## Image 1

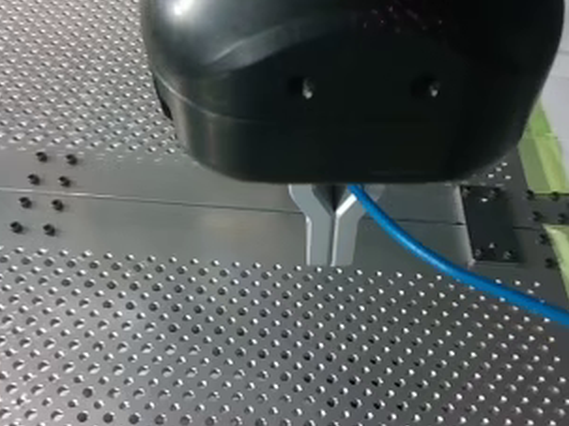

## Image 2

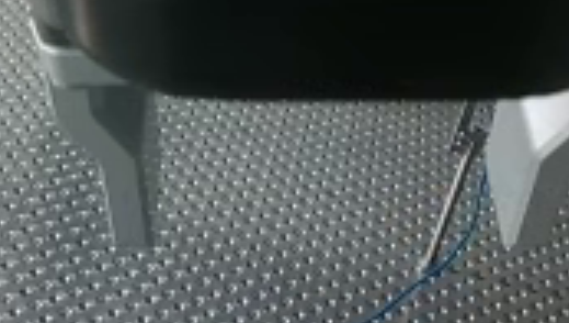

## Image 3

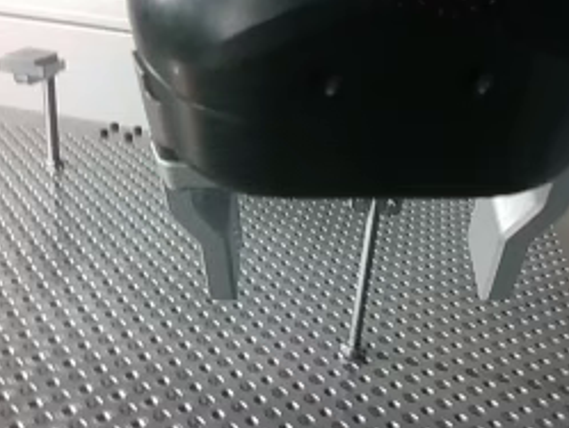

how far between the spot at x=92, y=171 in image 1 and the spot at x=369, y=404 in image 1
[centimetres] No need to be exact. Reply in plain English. 36 centimetres or so.
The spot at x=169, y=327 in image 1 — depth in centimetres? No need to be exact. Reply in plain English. Roughly 50 centimetres.
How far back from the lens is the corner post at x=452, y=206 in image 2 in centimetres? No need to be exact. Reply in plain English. It's roughly 72 centimetres from the lens.
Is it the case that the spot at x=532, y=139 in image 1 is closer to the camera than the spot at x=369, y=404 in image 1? No.
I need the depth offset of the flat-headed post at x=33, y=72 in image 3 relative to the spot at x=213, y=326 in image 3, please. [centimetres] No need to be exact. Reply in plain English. 16 centimetres behind.
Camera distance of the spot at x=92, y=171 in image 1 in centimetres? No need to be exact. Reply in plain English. Depth: 60 centimetres.
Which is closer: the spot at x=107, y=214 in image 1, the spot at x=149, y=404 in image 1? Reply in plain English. The spot at x=149, y=404 in image 1, I think.
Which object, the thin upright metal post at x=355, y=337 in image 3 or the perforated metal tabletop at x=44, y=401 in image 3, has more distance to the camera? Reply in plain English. The thin upright metal post is farther.
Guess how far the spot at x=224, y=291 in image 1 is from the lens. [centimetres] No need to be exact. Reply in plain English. It's 53 centimetres away.
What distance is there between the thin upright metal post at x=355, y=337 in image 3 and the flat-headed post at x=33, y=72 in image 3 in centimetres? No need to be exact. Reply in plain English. About 39 centimetres apart.
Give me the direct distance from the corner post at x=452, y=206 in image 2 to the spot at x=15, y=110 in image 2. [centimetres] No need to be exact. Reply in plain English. Approximately 36 centimetres.
